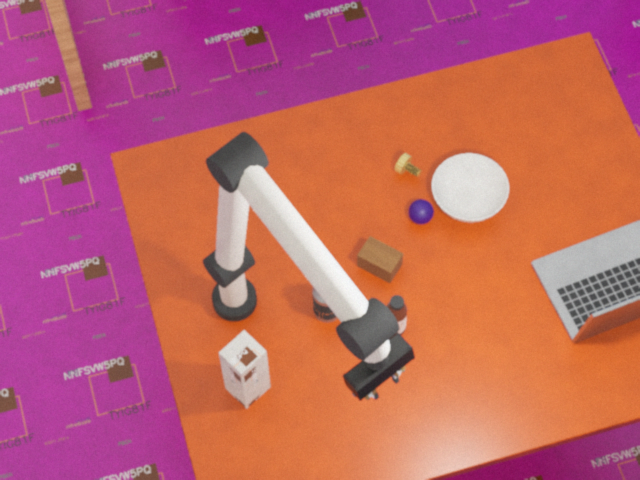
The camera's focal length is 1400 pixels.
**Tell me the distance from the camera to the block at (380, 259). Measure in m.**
About 3.04 m

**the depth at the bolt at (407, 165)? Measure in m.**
About 3.17 m

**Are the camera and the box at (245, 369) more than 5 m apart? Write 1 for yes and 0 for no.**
0

